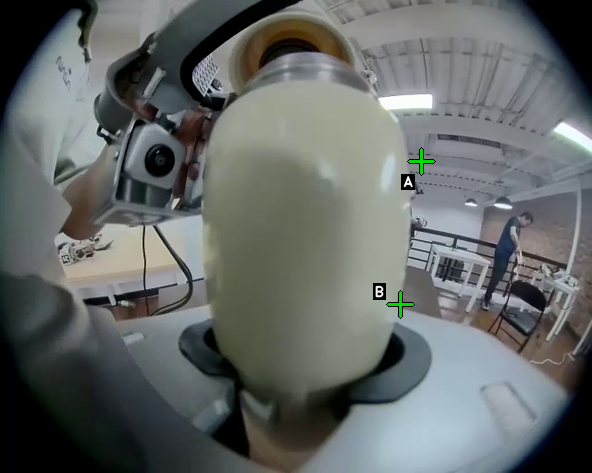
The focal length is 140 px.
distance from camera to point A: 9.0 feet
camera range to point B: 1.4 feet
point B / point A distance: 14.0 feet
